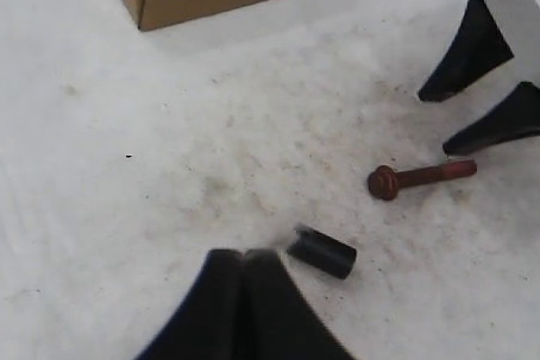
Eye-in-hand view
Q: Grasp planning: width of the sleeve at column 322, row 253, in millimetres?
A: 18 millimetres
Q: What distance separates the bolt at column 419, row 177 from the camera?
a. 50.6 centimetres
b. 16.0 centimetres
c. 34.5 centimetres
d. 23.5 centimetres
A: c
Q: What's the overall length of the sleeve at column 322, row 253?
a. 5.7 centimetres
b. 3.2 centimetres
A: b
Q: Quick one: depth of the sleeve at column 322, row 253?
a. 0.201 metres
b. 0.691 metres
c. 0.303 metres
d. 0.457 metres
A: c
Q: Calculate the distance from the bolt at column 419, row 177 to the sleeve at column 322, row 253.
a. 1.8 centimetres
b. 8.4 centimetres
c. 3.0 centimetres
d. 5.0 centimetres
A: b
